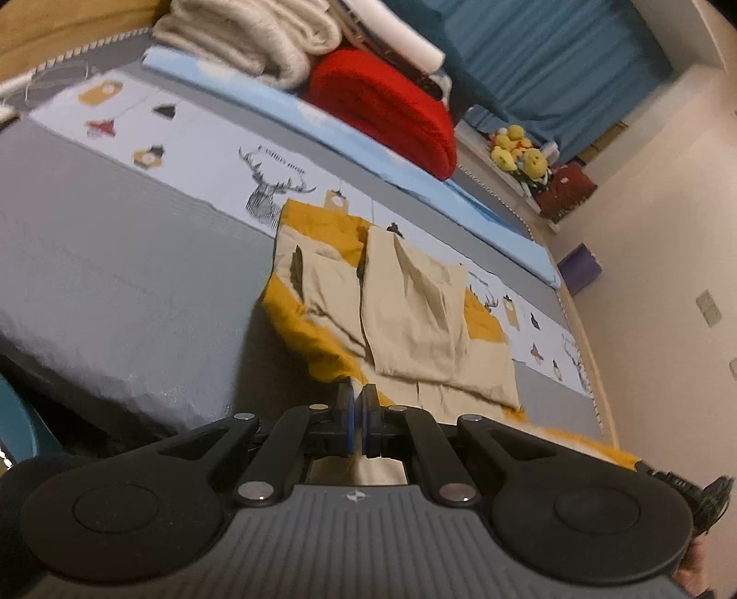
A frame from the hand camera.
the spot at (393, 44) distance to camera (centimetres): 83.5
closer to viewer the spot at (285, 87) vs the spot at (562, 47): spot at (285, 87)
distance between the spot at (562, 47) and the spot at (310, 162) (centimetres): 209.4
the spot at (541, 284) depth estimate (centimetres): 133.5
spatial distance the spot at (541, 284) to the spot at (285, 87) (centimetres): 124.3
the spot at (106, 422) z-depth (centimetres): 31.5
